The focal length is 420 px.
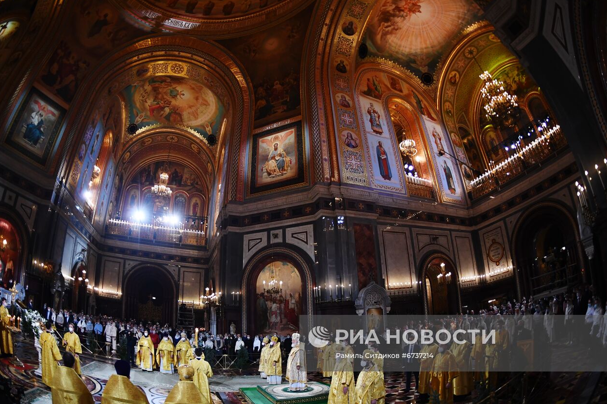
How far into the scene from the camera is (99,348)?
520 inches

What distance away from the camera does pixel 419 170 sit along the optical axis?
67.9 feet

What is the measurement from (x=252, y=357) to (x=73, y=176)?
37.4ft

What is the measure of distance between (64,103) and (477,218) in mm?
18831

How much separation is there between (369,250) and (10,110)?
14.1m

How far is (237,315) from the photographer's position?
17.1 m

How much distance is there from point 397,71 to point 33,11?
627 inches

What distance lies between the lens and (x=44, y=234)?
16109mm

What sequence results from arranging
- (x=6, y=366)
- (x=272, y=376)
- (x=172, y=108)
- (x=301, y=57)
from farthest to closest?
1. (x=172, y=108)
2. (x=301, y=57)
3. (x=272, y=376)
4. (x=6, y=366)

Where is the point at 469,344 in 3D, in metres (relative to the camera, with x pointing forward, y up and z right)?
(9.12, -3.06, 3.56)

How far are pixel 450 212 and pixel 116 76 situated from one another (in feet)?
55.4

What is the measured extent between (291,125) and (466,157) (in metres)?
9.08

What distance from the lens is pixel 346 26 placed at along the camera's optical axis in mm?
19335

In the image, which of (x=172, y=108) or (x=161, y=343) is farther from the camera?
(x=172, y=108)

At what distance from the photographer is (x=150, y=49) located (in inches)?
786

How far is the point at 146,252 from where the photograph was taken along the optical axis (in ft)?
84.0

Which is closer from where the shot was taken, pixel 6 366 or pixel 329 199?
pixel 6 366

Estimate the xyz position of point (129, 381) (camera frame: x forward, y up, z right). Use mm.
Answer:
(4438, -1890, -1828)

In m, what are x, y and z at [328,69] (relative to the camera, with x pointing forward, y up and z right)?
(19.60, 6.17, 1.18)

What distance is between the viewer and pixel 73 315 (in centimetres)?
1619

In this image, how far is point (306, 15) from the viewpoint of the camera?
19.5m

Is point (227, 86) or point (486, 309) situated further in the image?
point (227, 86)

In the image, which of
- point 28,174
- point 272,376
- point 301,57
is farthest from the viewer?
point 301,57
